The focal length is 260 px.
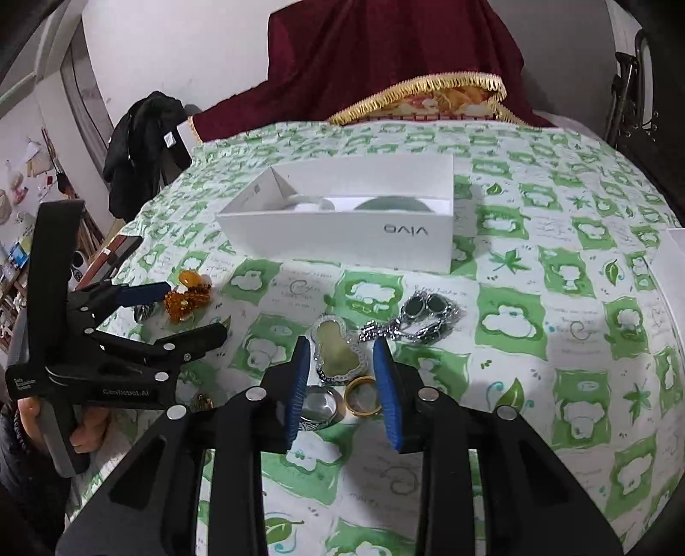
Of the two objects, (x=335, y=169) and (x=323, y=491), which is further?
(x=335, y=169)

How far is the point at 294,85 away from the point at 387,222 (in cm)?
43.1

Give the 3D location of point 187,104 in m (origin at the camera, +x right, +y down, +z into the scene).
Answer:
(-0.661, -0.760, 0.804)

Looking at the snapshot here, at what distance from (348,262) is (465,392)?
0.12 m

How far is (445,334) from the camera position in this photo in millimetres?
134

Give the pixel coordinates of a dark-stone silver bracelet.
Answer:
[423,312]

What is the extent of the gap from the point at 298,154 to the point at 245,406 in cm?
39.8

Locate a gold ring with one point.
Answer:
(363, 397)

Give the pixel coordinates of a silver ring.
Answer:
[317,408]

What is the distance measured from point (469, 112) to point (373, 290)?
42.2cm

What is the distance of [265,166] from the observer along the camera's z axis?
0.38m

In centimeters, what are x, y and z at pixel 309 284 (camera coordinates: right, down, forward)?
(-2.2, 0.3, 18.2)

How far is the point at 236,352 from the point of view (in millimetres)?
157

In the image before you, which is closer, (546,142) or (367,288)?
(367,288)

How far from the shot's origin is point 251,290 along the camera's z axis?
0.631 feet

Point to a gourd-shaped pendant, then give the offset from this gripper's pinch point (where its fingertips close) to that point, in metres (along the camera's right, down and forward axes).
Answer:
(338, 350), offset (-0.002, 0.000, 0.003)

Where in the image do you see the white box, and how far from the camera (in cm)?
(321, 239), 17.8 cm

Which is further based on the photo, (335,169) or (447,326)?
(335,169)

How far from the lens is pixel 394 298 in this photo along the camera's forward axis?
0.523ft

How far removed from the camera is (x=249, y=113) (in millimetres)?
456

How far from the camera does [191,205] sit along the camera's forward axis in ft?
1.17

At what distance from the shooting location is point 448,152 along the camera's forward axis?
281 millimetres
